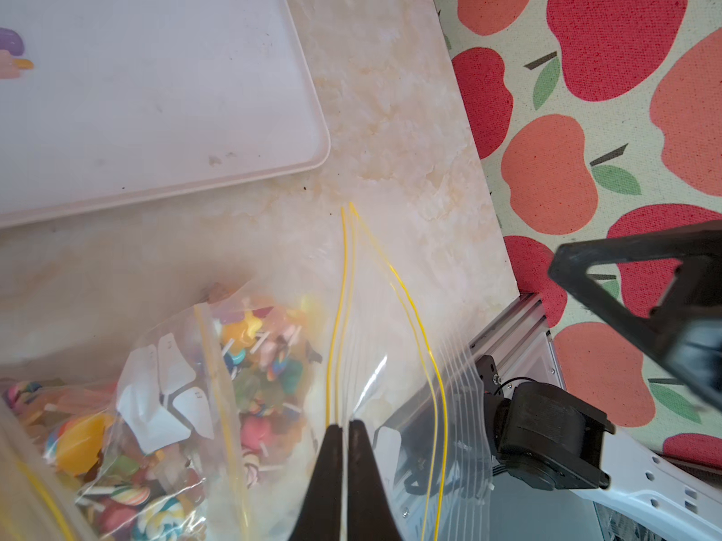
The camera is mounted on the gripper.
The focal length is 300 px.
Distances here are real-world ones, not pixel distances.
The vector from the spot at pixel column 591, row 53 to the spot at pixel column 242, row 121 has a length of 507 millimetres.
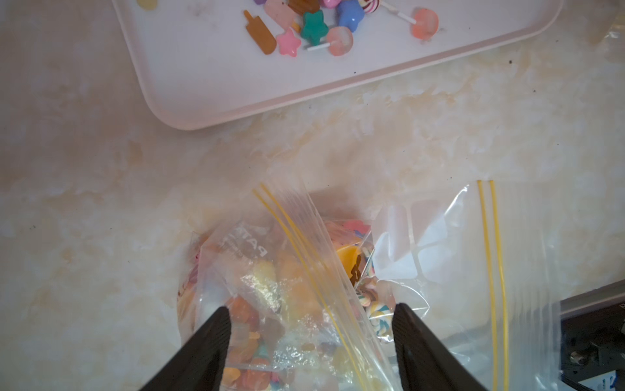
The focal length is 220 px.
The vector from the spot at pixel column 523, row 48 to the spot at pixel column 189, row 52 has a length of 316 millimetres.
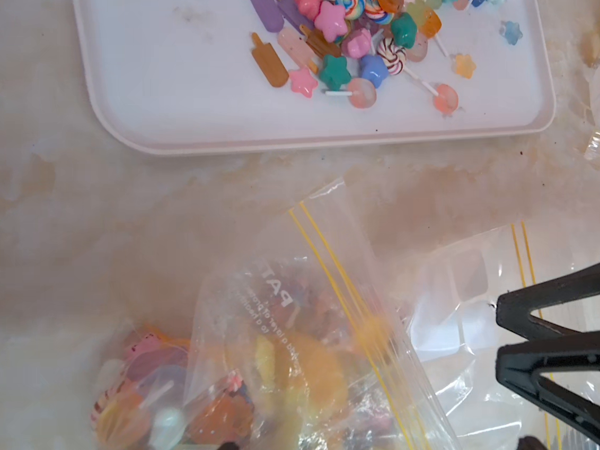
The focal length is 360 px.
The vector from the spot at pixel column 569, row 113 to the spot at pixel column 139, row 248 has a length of 414 millimetres.
